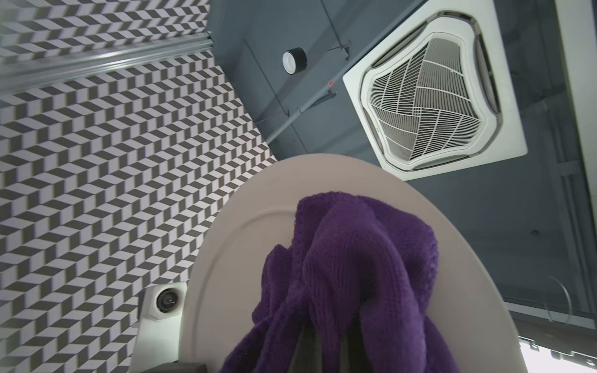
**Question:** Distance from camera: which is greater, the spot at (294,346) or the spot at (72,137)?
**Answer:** spot at (72,137)

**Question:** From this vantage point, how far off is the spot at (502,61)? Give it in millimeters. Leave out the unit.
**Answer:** 742

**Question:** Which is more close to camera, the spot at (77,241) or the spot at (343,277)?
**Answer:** spot at (343,277)

